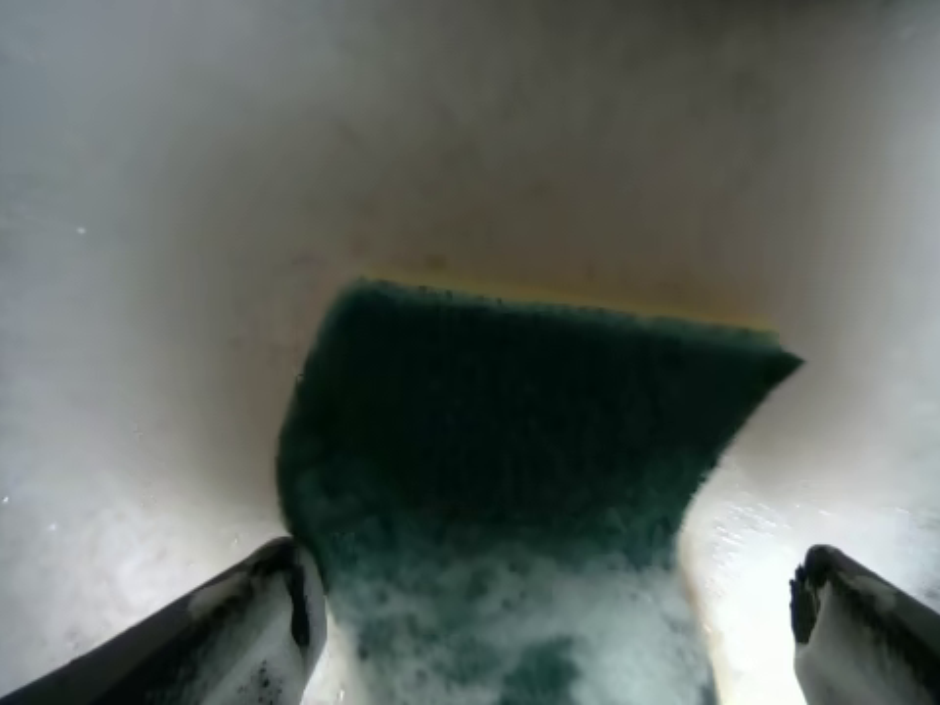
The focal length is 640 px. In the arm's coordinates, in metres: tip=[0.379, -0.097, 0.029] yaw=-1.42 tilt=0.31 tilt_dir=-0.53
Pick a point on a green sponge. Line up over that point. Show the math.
Green sponge: at (508, 431)
Where the gripper would land: (545, 570)
Offset right in the picture ≈ -0.006 m
Offset up in the picture ≈ 0.023 m
Picture right, in the arm's axes = (cos(yaw), sin(yaw)) = (cos(-1.42), sin(-1.42)) = (0.150, -0.989)
Picture up, in the arm's axes = (-sin(yaw), cos(yaw)) = (0.989, 0.150)
Move = offset right * picture right + offset up * picture up = -0.006 * (0.150, -0.989) + 0.023 * (0.989, 0.150) = (0.022, 0.009) m
Target = tip + move = (0.379, -0.097) + (0.022, 0.009) = (0.401, -0.088) m
Distance to move = sqrt(0.022^2 + 0.009^2) = 0.024 m
Lined up to begin with (within 0.02 m)? 0.024 >= 0.02, so no
